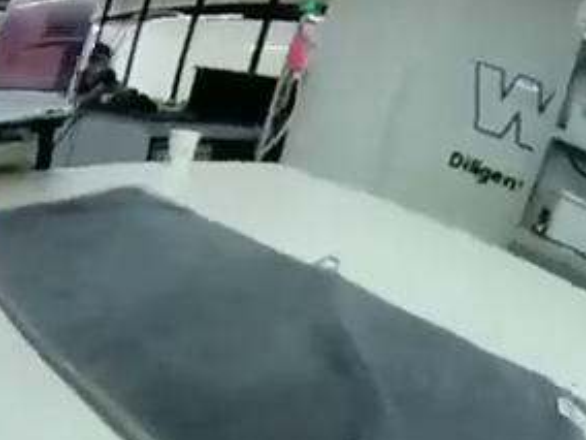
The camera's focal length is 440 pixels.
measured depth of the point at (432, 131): 273.7 cm
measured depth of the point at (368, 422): 25.5 cm
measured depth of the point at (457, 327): 46.3 cm
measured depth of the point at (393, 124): 284.2 cm
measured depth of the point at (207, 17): 436.5 cm
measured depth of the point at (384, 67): 282.0 cm
